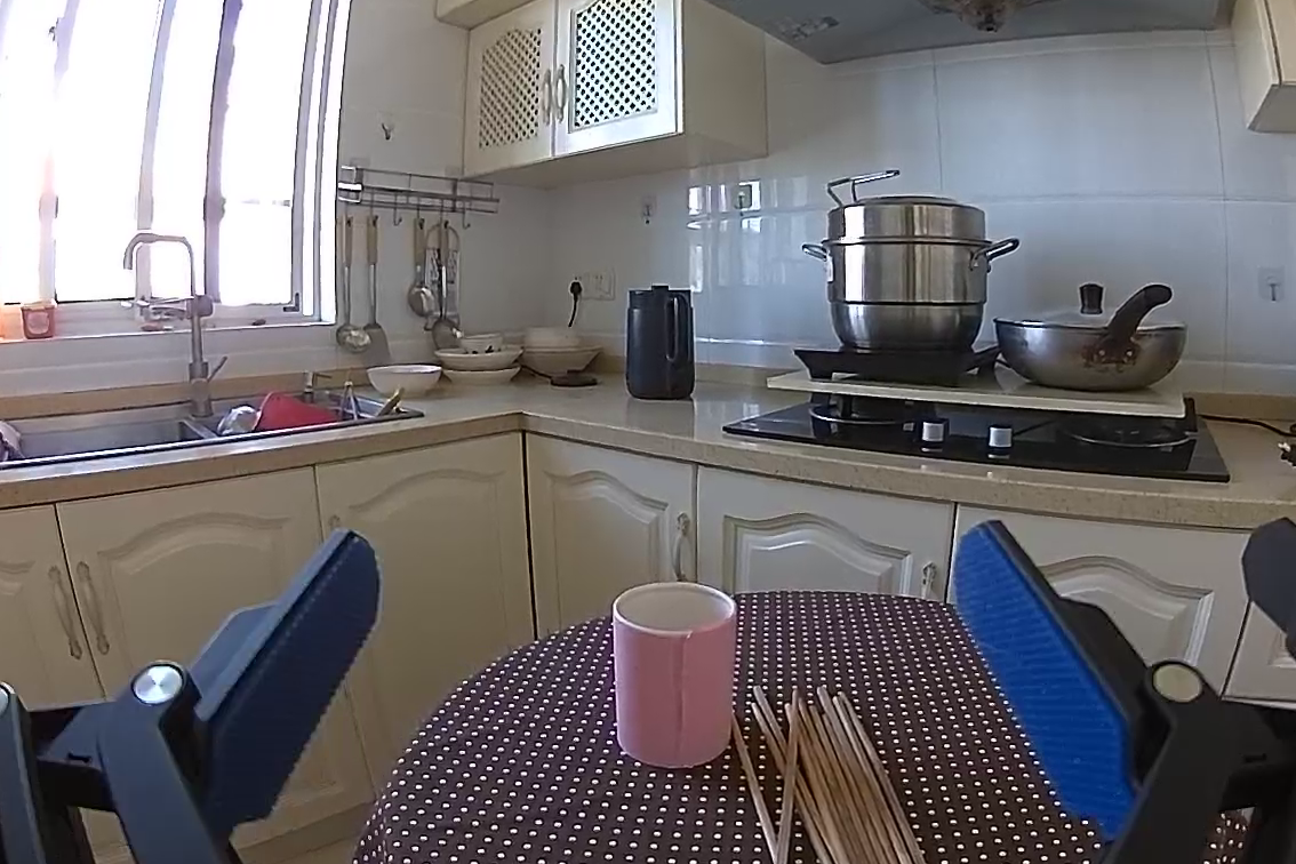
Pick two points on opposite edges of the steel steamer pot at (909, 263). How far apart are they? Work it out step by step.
Actual size ≈ 25.8 cm
Edge pixels: (862, 349), (930, 198)
Apparent size = √((930 − 862)² + (349 − 198)²) = 166 px
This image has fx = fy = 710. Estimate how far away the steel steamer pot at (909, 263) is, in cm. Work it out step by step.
Depth = focal length × actual size / apparent size = 710 × 25.8 / 166 = 110.3 cm
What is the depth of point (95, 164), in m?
1.122
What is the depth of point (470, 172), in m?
1.776
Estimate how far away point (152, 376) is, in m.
1.168
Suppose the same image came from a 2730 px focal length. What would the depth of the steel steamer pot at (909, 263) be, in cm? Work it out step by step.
Depth = focal length × actual size / apparent size = 2730 × 25.8 / 166 = 424.3 cm
